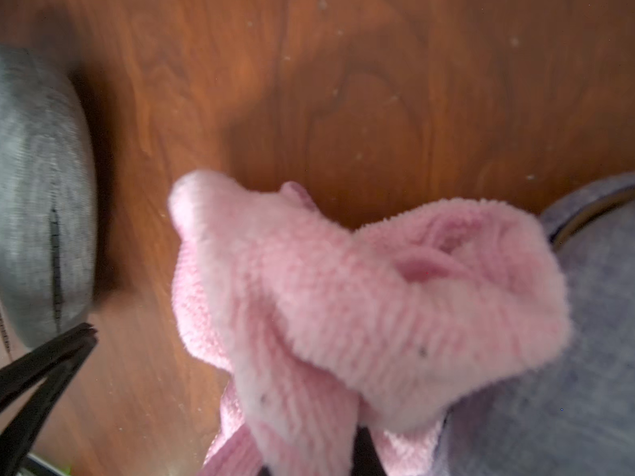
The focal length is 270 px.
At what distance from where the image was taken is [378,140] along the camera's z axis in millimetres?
85

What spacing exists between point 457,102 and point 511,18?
20mm

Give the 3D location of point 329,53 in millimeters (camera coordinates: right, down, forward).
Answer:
(4, -53, 83)

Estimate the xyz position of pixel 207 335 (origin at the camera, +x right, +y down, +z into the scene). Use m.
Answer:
(-0.038, 0.032, 0.096)

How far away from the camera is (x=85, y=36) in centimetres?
11.7

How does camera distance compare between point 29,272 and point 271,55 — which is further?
point 29,272

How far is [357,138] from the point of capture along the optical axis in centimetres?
8.8

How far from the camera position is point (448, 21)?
0.069m

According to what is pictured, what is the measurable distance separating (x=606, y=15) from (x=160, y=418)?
0.946 ft

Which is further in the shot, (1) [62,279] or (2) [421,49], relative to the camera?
(1) [62,279]

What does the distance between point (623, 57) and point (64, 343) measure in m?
0.235

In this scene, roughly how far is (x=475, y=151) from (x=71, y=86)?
0.524 feet

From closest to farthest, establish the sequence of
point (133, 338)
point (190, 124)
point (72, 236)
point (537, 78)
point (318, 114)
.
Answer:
point (537, 78) < point (318, 114) < point (190, 124) < point (72, 236) < point (133, 338)

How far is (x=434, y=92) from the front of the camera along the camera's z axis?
0.248ft

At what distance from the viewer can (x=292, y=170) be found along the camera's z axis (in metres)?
0.101

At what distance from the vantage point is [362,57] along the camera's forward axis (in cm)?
8.0

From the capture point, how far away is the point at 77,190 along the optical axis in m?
0.124
